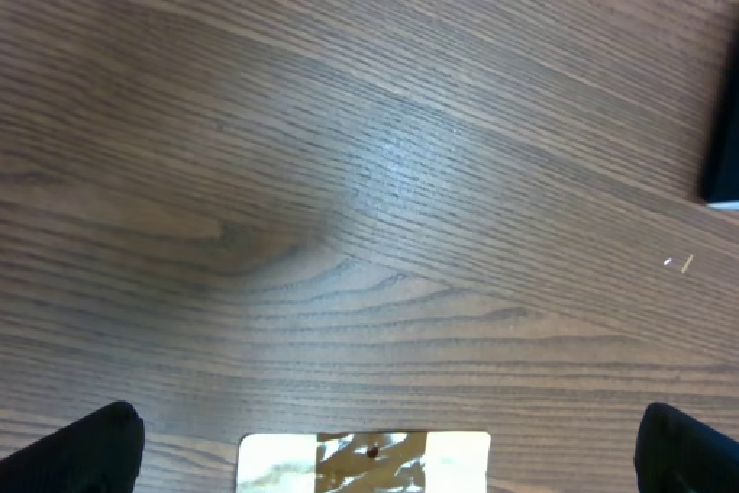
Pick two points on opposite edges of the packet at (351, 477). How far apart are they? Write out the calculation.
Actual size ≈ 16.1 cm
Edges: (236, 477), (484, 477)
Size in pixels = 484 − 236 = 248 px
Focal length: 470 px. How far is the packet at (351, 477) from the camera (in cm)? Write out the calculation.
Depth = focal length × actual size / size in pixels = 470 × 16.1 / 248 = 30.5 cm
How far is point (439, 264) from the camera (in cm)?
27.4
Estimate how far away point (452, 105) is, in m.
0.254
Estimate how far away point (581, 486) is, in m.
0.343
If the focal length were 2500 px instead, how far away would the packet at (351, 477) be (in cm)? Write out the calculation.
Depth = focal length × actual size / size in pixels = 2500 × 16.1 / 248 = 162.3 cm
